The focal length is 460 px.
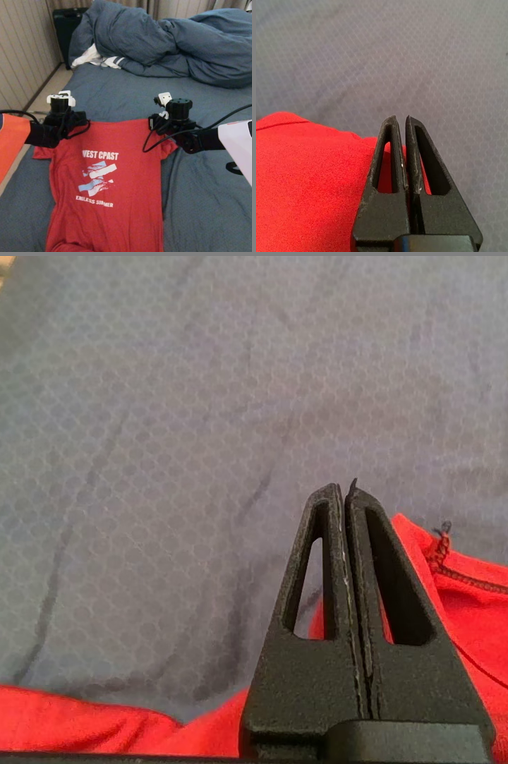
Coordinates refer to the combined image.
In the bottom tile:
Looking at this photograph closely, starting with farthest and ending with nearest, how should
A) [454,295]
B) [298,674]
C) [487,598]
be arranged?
[454,295], [487,598], [298,674]

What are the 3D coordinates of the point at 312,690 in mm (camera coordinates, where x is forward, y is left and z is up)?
(75, -10, -30)

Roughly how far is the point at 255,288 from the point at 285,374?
0.053 meters

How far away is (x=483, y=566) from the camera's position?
17.2 cm

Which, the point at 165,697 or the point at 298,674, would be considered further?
the point at 165,697

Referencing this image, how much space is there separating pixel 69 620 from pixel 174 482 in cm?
6.6

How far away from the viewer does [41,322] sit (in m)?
0.212

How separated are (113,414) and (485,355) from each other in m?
0.181

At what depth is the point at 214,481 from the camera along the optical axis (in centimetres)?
19.0

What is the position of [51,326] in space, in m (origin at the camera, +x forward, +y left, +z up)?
(0.211, 0.088, 0.080)

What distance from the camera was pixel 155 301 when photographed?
0.220m

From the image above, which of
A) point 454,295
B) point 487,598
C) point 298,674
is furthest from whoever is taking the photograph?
point 454,295

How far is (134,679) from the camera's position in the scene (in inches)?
6.98

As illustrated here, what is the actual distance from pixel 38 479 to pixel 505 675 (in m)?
0.194

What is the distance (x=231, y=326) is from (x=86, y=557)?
12.2cm

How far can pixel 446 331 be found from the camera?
0.225 metres

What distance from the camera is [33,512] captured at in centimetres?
18.6

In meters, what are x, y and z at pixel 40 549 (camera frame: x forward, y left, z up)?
(0.185, 0.082, -0.015)

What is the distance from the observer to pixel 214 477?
19.1 cm

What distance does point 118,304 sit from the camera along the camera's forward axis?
21.8 centimetres

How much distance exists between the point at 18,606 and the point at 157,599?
0.051m
